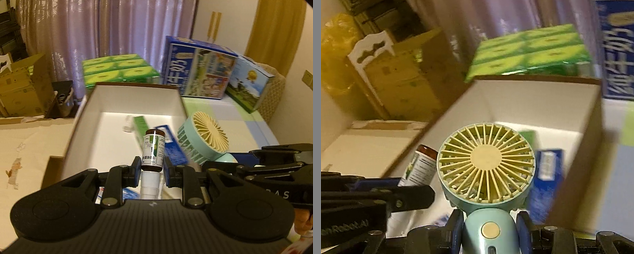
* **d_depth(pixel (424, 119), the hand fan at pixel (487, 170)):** 1.18 meters
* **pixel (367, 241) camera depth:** 0.08 meters
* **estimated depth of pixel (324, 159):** 1.40 meters
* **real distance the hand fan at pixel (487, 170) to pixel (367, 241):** 0.08 meters
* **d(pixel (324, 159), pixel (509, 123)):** 1.36 meters
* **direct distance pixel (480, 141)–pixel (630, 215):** 0.27 meters
